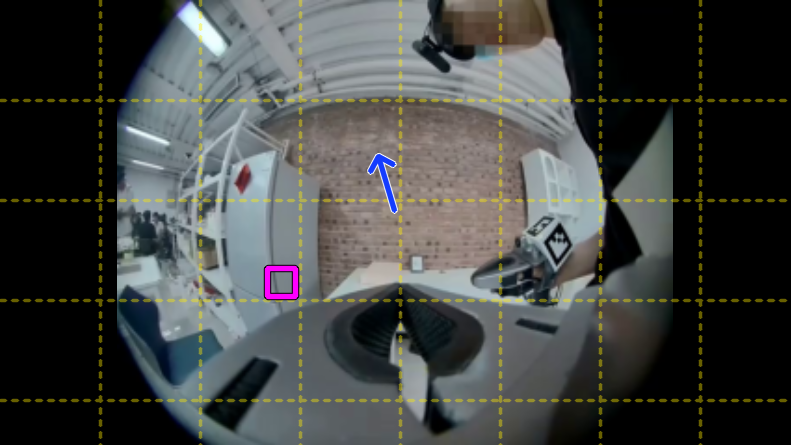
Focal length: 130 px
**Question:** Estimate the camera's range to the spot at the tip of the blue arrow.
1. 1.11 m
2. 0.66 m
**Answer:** 1. 1.11 m

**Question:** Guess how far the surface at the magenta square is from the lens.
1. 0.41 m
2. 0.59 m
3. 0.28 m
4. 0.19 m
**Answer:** 2. 0.59 m

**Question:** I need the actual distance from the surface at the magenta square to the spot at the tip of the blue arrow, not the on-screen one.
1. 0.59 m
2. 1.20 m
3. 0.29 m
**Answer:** 2. 1.20 m

